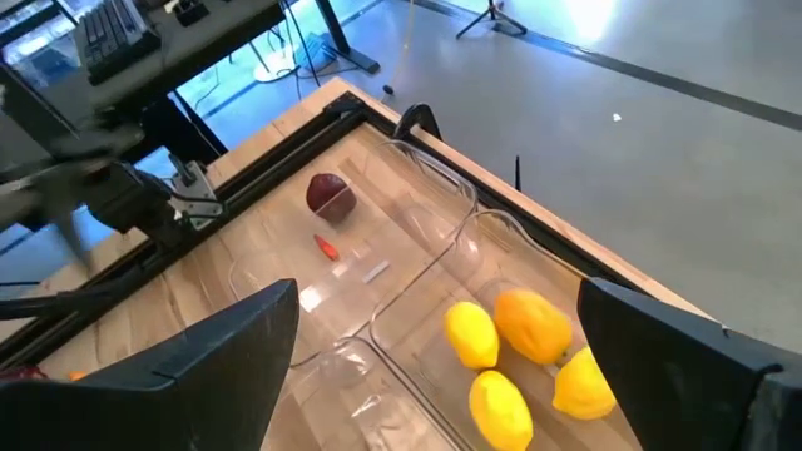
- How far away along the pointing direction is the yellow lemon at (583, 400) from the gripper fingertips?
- Close to 17.1 cm.
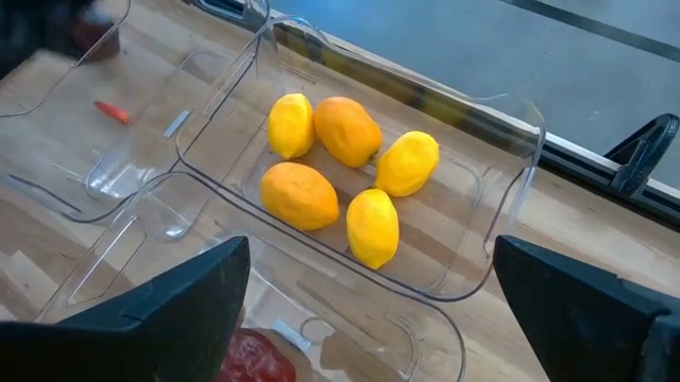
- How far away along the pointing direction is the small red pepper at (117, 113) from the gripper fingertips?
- Close to 32.8 cm.
